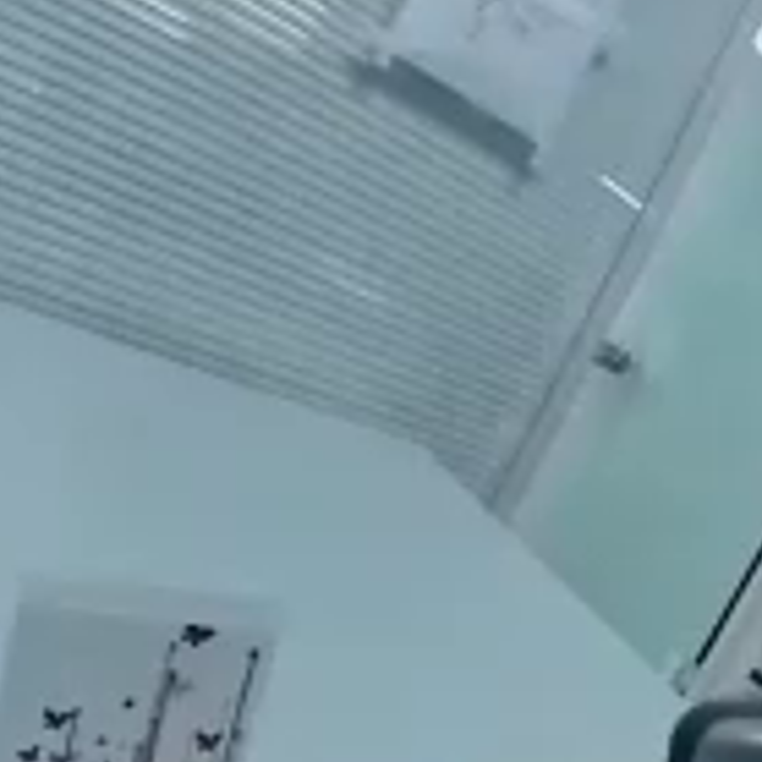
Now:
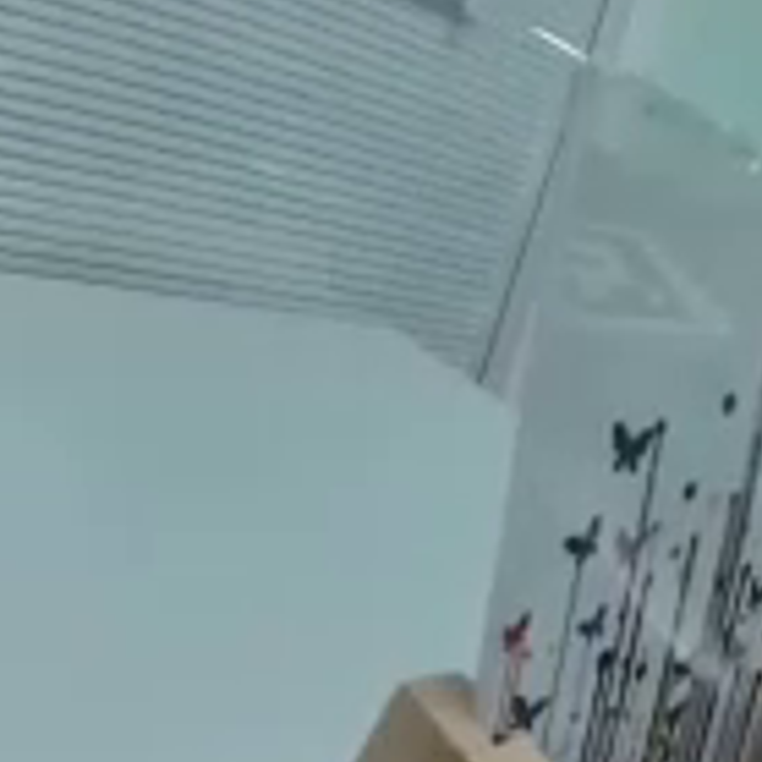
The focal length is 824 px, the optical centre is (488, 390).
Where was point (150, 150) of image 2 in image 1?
[228, 241]
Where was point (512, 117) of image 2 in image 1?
[560, 265]
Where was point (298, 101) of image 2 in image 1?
[368, 220]
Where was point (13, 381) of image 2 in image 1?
[73, 424]
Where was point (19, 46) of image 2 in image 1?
[130, 126]
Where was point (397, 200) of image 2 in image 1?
[442, 324]
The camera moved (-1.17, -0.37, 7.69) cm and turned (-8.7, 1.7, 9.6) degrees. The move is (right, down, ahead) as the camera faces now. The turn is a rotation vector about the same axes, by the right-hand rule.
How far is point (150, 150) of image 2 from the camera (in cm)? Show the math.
Match in image 1: (228, 241)
Lens distortion: too large to triangulate
Depth by eye ≈ 96.0 cm
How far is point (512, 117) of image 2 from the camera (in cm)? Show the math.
Match in image 1: (560, 265)
Lens distortion: small
Corrected for the turn = (560, 265) rotated by (8.7, -1.7, -9.6) degrees = (504, 125)
Parallax in x = 504 − 512 = -8 px, too small to triangulate
Depth by eye ≈ 126.8 cm
